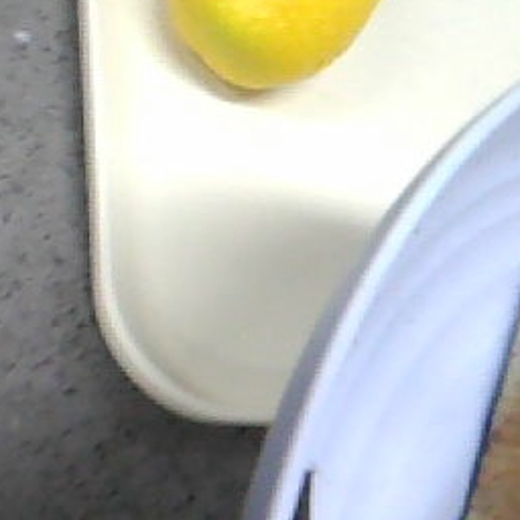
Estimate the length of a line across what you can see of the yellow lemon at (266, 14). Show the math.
True size ≈ 6.0 cm
Endpoints: (169, 14), (372, 14)
Size in the image = 372 − 169 = 203 px
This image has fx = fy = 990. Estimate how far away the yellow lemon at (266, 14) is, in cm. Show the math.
Distance from the camera = focal length × true size ÷ size in the image = 990 × 6.0 ÷ 203 = 29.3 cm
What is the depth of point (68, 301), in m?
0.254
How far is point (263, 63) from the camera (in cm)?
27.9
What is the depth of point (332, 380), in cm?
11.7
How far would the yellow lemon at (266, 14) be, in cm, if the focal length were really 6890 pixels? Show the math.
Distance from the camera = focal length × true size ÷ size in the image = 6890 × 6.0 ÷ 203 = 203.6 cm
